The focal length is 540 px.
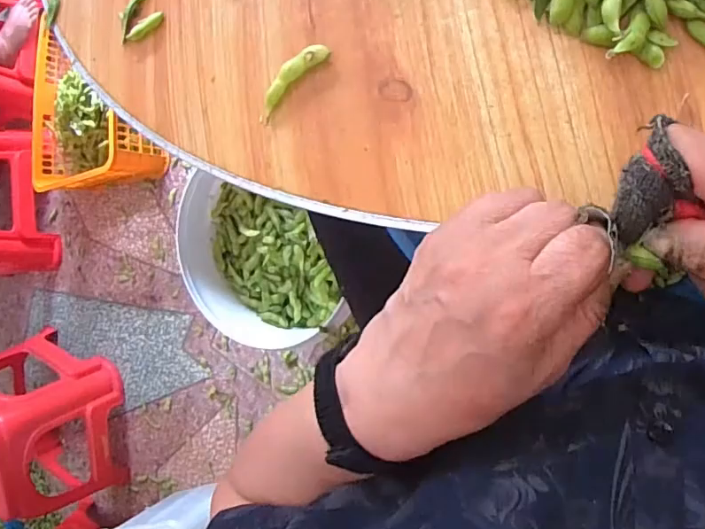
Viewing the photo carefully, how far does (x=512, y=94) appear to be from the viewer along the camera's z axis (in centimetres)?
27.2

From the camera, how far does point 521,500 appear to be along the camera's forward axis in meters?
0.199

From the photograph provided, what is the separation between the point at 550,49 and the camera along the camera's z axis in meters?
0.262

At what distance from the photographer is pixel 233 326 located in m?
0.848

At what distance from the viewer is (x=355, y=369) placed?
0.795 feet

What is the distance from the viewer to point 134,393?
4.447ft

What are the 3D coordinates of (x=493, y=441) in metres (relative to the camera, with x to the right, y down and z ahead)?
(0.058, 0.079, 0.226)

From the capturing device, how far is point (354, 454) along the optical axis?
0.240 m

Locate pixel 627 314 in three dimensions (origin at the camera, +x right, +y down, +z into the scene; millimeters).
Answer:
(184, 37, 334)

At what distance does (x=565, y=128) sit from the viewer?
0.264 metres

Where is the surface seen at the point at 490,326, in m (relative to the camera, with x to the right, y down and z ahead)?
(0.049, 0.023, 0.190)

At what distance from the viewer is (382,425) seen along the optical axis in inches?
9.03
